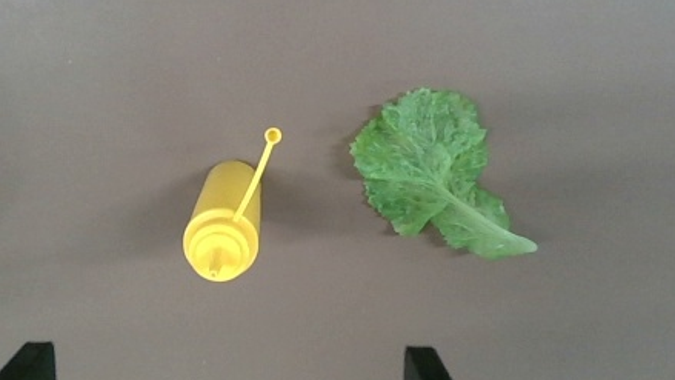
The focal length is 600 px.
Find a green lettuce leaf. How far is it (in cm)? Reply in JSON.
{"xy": [418, 156], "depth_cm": 48.9}
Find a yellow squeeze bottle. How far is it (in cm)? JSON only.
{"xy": [220, 240], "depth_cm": 36.1}
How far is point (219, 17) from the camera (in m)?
0.483
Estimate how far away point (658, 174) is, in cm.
51.7
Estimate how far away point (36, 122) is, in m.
0.497
